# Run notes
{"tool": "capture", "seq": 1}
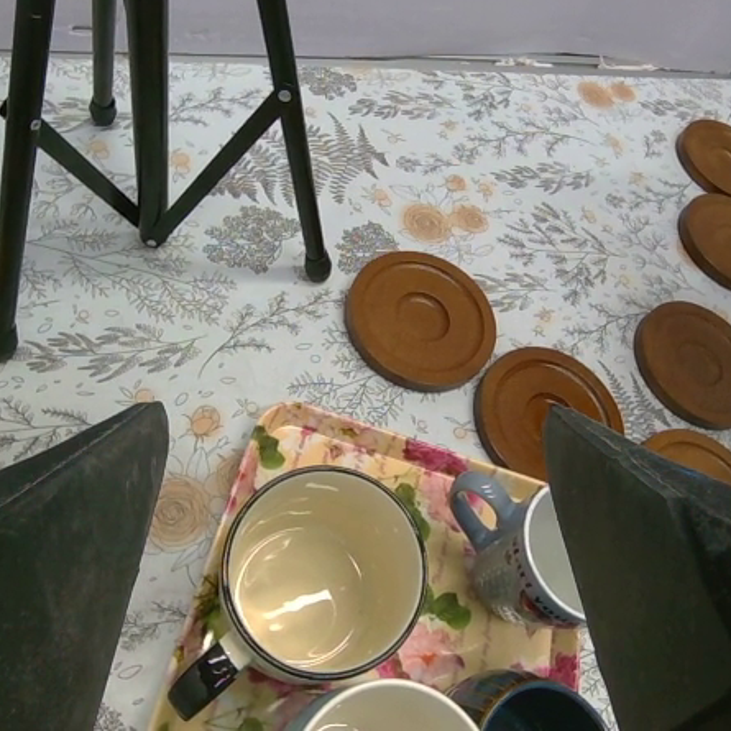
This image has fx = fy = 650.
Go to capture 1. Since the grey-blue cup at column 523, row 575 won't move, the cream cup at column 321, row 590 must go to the right in the image to meet it.
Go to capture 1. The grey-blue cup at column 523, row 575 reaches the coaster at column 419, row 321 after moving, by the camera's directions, 36 millimetres left, 126 millimetres up and 150 millimetres forward.
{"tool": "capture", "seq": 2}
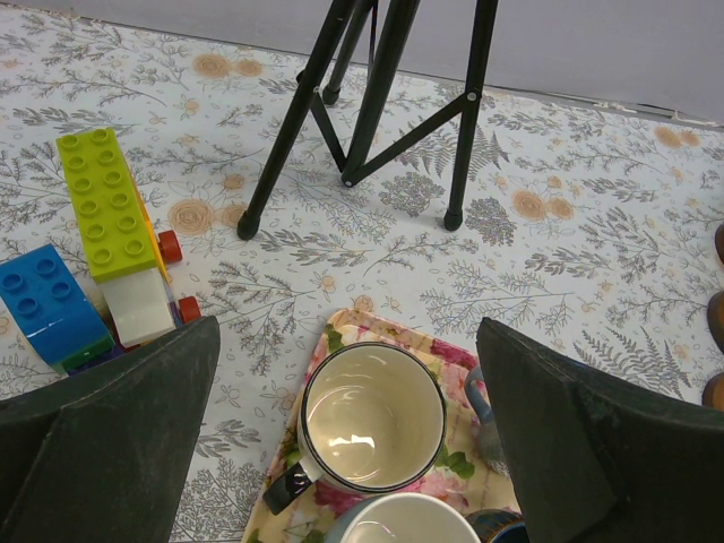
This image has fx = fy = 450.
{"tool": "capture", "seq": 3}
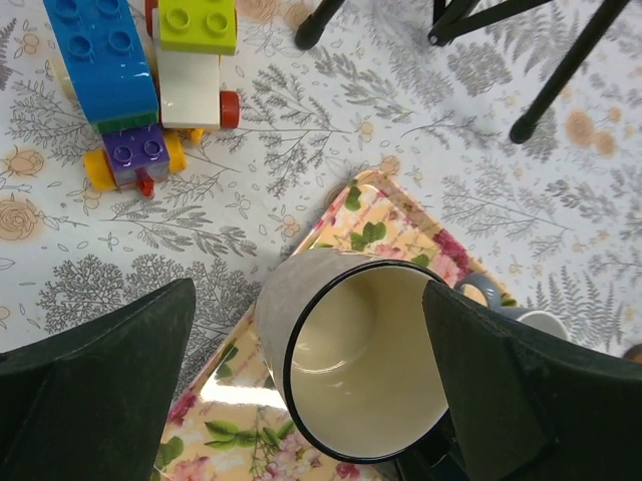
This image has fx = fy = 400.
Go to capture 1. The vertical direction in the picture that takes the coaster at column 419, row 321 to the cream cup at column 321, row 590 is down.
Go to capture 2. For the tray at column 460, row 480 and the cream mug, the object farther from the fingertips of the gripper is the tray.
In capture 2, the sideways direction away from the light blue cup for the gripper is left.
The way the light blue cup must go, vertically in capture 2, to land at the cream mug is up.
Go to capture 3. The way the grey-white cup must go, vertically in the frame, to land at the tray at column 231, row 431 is down.
